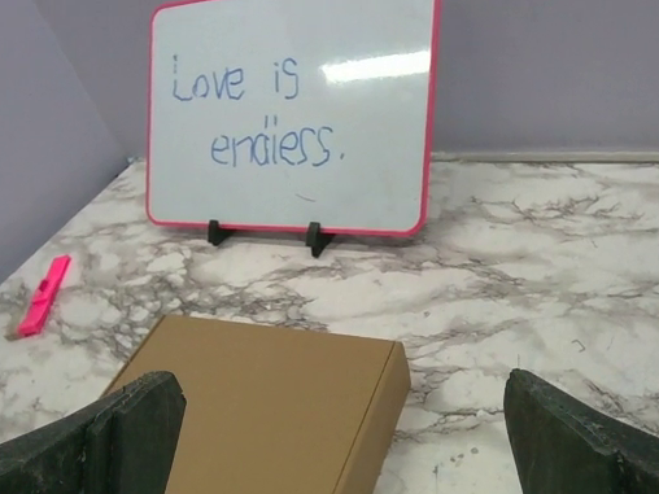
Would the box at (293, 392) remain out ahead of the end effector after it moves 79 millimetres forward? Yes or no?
Yes
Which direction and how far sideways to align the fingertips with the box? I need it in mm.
Something like 49 millimetres to the left.
